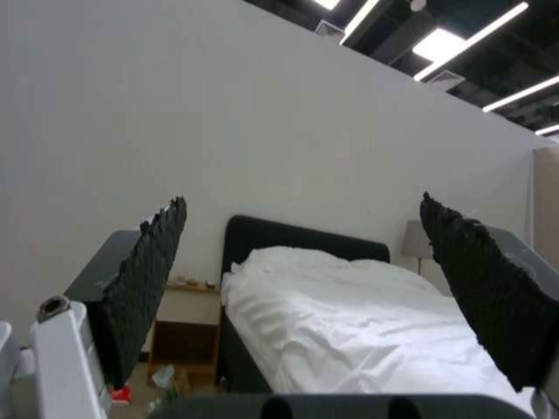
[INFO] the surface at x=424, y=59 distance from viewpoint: 511.4 centimeters
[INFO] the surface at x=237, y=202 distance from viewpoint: 217.6 centimeters
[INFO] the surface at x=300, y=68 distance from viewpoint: 239.3 centimeters
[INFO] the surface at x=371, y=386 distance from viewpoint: 49.0 centimeters
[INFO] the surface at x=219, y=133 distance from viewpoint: 214.0 centimeters
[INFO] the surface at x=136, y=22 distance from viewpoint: 196.6 centimeters
